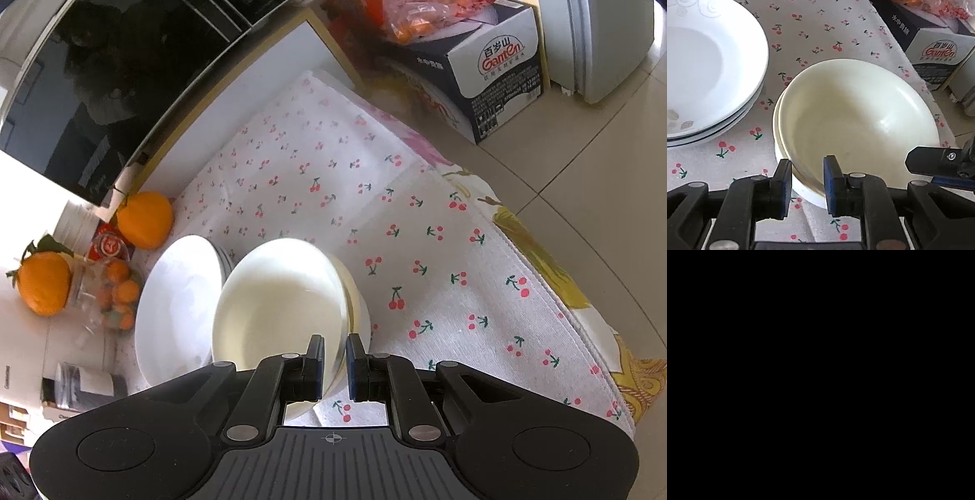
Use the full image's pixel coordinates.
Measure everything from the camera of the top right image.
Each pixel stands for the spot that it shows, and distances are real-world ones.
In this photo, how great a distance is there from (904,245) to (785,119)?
12.8cm

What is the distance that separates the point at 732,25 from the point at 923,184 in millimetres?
232

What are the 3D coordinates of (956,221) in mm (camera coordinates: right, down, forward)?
(38, 28, 70)

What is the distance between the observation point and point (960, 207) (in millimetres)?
81

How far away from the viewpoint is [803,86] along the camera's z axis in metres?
0.19

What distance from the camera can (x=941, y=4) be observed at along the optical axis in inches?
23.63

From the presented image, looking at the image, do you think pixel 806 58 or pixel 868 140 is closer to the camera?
pixel 868 140

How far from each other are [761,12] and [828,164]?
0.881ft

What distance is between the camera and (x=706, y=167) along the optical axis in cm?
21.0

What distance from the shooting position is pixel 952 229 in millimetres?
67

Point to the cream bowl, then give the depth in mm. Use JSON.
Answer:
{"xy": [858, 115], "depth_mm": 219}

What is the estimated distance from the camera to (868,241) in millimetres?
66

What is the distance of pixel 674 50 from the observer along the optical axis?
240 millimetres

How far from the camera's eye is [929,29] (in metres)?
0.60

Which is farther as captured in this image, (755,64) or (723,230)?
(755,64)

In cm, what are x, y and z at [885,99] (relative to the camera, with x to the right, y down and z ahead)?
(5.0, -1.9, 21.7)

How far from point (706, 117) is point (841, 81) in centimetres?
10.9

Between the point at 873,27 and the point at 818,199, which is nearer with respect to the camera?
the point at 818,199
